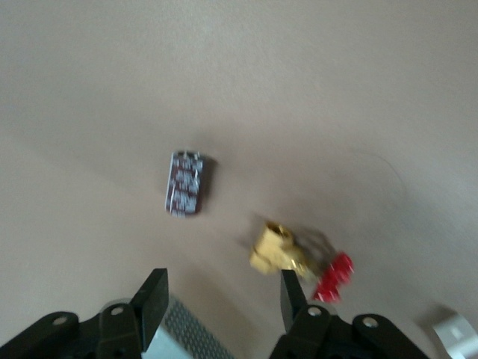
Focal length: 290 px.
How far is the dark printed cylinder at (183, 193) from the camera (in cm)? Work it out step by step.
True span ≈ 5.0 cm
Endpoints: (181, 216), (188, 151)
Apparent span = √((188 - 181)² + (216 - 151)²) = 65 px
Depth = focal length × true span / apparent span = 290 × 5.0 / 65 = 22.3 cm
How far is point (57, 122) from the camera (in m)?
0.25
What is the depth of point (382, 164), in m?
0.22
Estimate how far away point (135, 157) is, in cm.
24.7
